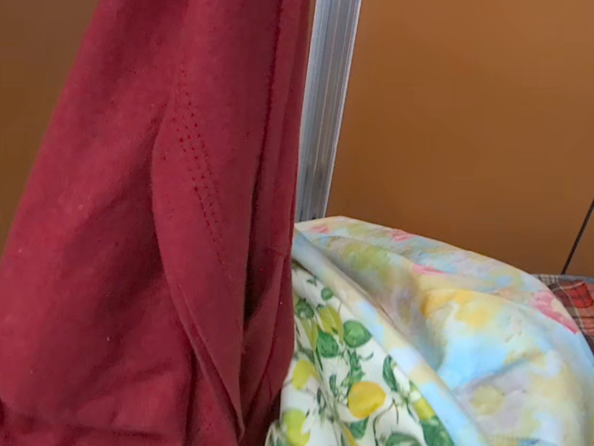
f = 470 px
Which is closer to where the photo was taken from, the spot at pixel (351,174) or the spot at pixel (333,374)?
Answer:
spot at pixel (333,374)
How far into the scene is the spot at pixel (462,62), counting from the camera in m? No need to be exact. Leave out the unit.
Answer:
0.57
Is it the spot at pixel (450,321) or the spot at pixel (385,179) that's closer to the camera?
Answer:
spot at pixel (450,321)
I'd like the distance from the camera to the spot at pixel (320,178). In m, please. No need to be exact. Leave out the unit.
Answer:
0.75
Tell me how far into the scene the spot at pixel (412,220) sits, measured from the camera. In m, please. No need to be exact. Leave out the unit.
Answer:
0.66
